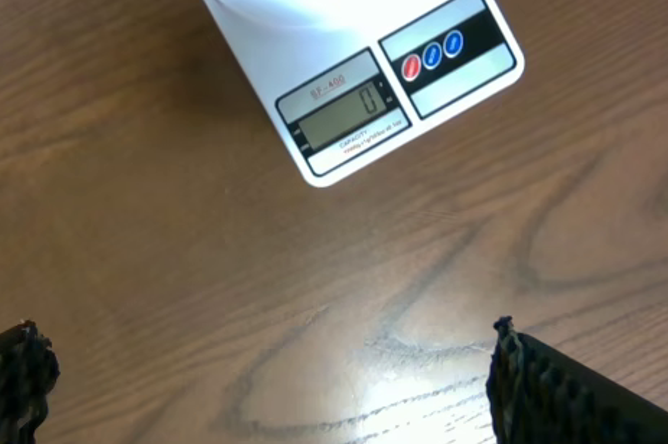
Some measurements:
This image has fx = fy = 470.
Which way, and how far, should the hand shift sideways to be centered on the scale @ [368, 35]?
0.057m right.
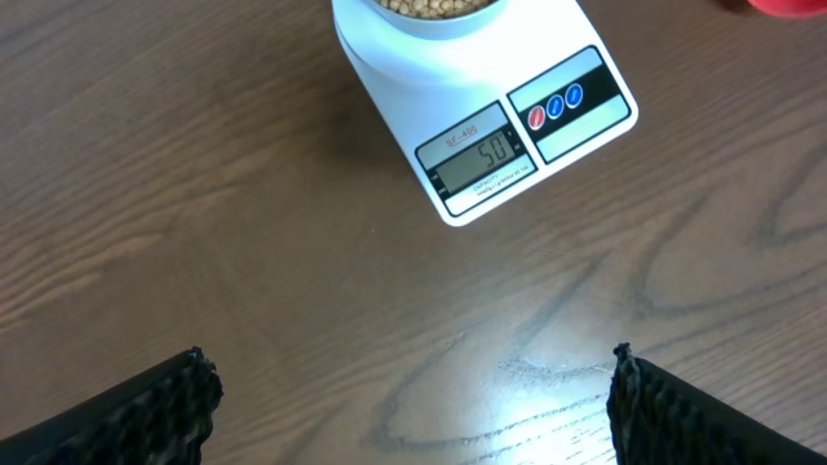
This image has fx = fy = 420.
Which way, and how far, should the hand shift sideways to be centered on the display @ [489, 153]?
0.049m right.
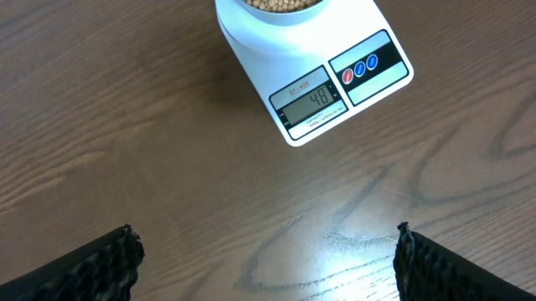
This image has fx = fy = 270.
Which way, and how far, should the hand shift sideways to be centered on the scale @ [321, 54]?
0.053m right.
